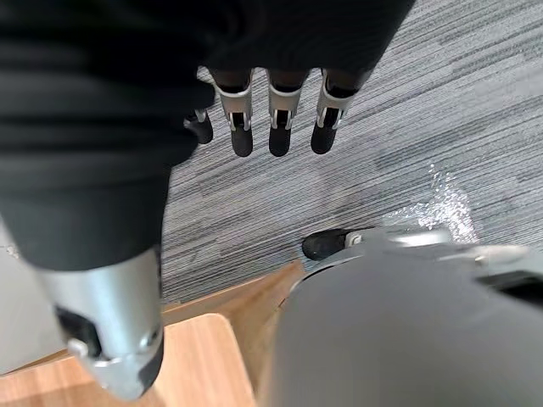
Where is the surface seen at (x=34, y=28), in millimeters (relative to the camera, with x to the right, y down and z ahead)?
(-34, -27, 37)

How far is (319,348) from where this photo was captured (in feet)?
0.346

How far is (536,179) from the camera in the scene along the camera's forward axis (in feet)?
1.699

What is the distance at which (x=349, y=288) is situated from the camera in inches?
5.17

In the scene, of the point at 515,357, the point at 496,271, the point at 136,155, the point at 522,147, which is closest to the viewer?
the point at 136,155

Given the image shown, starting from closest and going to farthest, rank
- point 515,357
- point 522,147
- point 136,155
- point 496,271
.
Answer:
point 136,155
point 515,357
point 496,271
point 522,147

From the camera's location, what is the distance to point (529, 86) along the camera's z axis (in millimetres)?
517

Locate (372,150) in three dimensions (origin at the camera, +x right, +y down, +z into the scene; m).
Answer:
(0.251, -0.146, 0.593)

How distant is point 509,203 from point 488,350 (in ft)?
2.107

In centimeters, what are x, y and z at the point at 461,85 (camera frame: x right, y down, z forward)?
(42.7, -27.8, 55.1)

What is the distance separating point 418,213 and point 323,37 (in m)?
0.610

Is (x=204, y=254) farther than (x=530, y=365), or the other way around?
(x=204, y=254)

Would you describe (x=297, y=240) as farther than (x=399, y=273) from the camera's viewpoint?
Yes

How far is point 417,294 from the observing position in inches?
4.19

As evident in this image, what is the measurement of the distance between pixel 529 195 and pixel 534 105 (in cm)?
18.7

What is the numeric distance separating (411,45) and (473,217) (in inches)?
16.06

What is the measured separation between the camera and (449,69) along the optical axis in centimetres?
55.6

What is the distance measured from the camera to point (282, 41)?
62 mm

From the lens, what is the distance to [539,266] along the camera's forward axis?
0.119 meters

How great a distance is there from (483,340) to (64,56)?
0.125 meters

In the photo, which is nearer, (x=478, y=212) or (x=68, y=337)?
(x=68, y=337)

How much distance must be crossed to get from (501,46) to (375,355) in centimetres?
75.8

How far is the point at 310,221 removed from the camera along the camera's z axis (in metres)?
0.626
